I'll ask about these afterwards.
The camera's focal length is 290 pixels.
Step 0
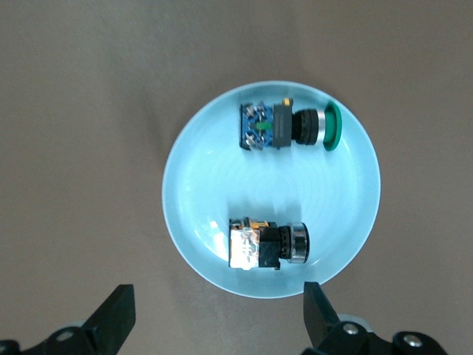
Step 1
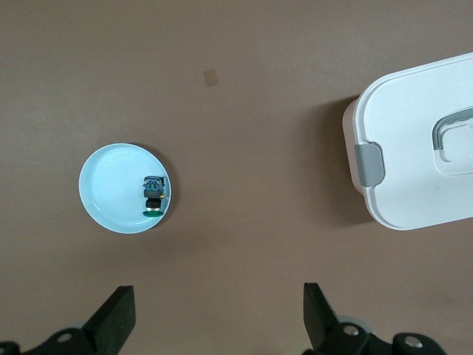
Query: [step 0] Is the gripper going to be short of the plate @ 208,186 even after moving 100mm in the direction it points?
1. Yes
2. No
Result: 2
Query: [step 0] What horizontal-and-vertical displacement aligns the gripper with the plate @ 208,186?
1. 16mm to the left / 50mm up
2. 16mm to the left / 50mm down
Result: 1
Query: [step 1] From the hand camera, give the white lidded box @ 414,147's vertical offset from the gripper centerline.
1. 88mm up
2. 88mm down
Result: 1
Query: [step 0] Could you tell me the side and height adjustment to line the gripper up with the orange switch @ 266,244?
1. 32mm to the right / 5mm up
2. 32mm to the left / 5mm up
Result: 1
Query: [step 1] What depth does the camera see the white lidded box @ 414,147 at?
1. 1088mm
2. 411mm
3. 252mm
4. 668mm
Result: 2
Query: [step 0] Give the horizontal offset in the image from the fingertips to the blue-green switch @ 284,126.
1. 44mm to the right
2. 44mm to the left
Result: 1
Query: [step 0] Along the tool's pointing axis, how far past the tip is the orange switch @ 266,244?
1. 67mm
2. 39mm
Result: 1
